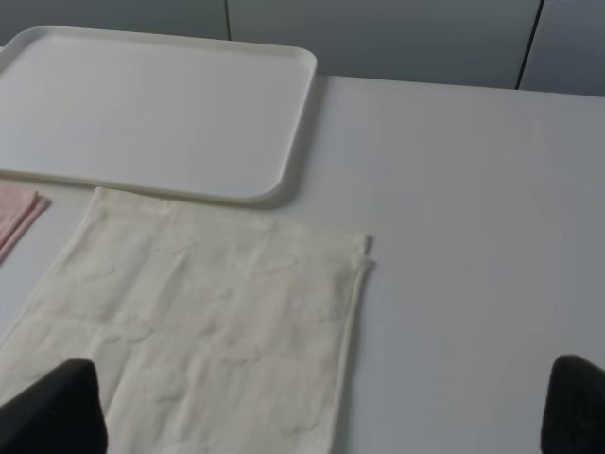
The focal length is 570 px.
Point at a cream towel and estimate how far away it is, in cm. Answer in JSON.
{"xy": [209, 323], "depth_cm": 43.7}
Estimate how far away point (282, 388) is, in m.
0.401
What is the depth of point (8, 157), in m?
0.572
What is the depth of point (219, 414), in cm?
38.7
